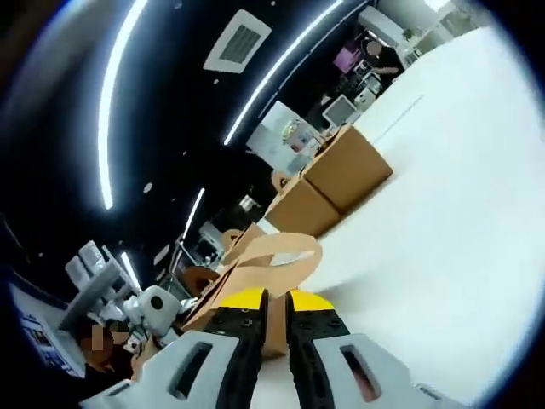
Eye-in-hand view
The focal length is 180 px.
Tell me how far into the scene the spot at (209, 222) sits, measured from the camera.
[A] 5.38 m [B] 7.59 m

A

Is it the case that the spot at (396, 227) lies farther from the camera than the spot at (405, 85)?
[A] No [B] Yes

A

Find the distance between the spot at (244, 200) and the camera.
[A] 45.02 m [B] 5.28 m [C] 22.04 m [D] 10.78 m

B

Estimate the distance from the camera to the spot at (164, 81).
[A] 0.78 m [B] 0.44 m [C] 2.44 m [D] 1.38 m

D

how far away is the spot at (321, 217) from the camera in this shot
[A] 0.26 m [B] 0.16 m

A

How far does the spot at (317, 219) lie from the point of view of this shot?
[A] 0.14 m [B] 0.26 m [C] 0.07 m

B

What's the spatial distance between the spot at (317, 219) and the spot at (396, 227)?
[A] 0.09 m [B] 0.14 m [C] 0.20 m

B

